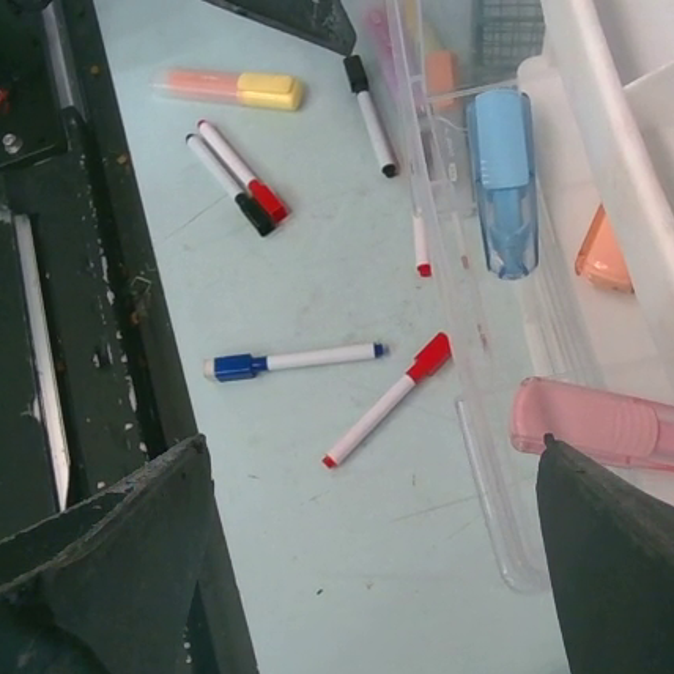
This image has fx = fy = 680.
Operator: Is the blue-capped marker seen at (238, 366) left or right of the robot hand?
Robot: left
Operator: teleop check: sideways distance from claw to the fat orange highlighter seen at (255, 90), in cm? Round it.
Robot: left by 9 cm
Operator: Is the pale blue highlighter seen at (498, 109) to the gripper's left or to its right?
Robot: right
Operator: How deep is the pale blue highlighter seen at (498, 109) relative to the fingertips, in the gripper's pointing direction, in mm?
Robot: 182 mm
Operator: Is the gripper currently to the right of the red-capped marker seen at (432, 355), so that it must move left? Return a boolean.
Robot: false
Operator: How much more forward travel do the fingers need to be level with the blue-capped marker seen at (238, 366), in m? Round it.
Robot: 0.19 m
